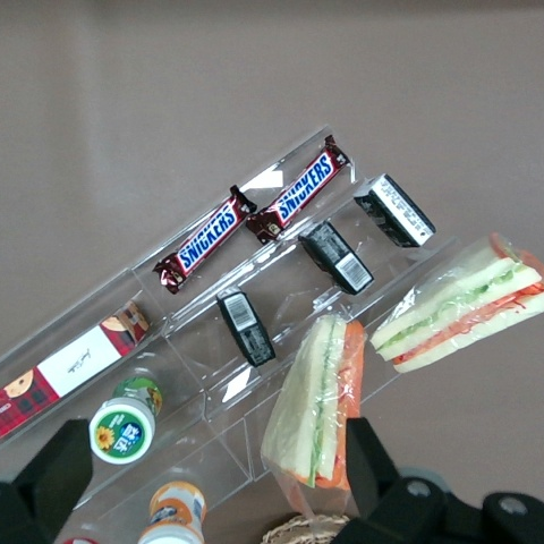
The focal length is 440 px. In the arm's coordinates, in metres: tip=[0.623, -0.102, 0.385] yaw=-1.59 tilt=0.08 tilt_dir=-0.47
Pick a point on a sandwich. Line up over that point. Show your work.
Sandwich: at (492, 286)
Where the gripper would land: (231, 315)
Error right in the picture: about 0.191 m
Error up in the picture: about 0.031 m
Picture right, in the arm's axes = (cos(yaw), sin(yaw)) = (cos(-1.59), sin(-1.59)) = (-0.019, -1.000)
Picture up, in the arm's axes = (-sin(yaw), cos(yaw)) = (1.000, -0.019)
Move = error right * picture right + error up * picture up = 0.191 * (-0.019, -1.000) + 0.031 * (1.000, -0.019) = (0.027, -0.192) m
Goal = tip + move = (0.623, -0.102) + (0.027, -0.192) = (0.650, -0.294) m
Length of the move = sqrt(0.027^2 + (-0.192)^2) = 0.194 m
Lined up to begin with (within 0.02 m)? 0.194 >= 0.02, so no
